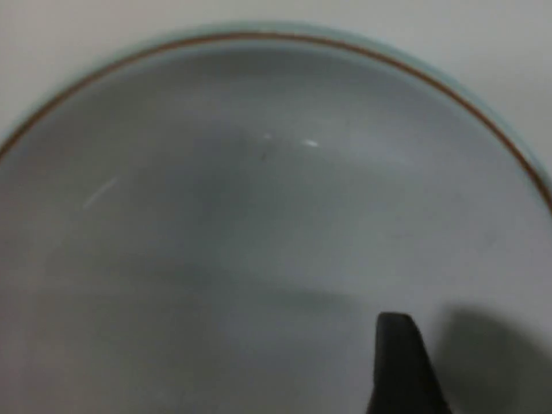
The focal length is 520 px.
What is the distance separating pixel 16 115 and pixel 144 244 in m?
0.049

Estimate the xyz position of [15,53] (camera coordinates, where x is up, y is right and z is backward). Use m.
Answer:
(0.041, -0.070, -0.145)

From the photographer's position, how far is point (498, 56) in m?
0.140

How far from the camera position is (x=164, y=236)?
0.461 ft

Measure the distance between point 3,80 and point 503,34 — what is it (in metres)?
0.136

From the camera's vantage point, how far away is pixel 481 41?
0.140 metres

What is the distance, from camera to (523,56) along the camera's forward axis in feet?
0.459

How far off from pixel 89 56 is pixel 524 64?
118 mm

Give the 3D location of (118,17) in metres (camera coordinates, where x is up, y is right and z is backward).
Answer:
(0.051, -0.042, -0.144)

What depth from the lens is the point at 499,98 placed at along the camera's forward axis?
14.0 cm

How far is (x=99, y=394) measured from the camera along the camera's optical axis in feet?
0.470

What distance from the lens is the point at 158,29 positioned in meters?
0.143

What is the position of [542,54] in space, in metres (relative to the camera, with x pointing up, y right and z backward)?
(0.042, 0.073, -0.140)

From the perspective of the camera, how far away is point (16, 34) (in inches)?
5.71

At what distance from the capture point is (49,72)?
145 millimetres

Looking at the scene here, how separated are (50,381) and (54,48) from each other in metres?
0.089

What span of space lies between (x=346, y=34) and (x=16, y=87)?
0.090 meters
